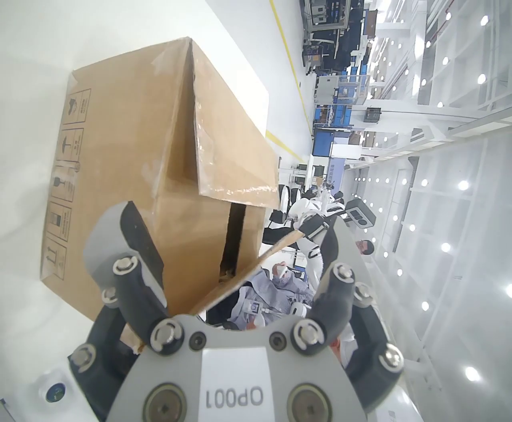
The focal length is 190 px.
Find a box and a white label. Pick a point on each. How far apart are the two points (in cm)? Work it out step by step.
Box: at (153, 131), depth: about 13.3 cm
White label: at (235, 390), depth: about 5.0 cm
Offset in the image plane: about 12.1 cm
Depth offset = 13.3 - 5.0 = 8.3 cm
Total distance = sqrt(offset in the image plane^2 + depth offset^2) = sqrt(12.1^2 + 8.3^2) = 14.7 cm
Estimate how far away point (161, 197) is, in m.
0.127
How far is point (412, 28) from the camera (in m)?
4.702
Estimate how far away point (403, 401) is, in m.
0.385
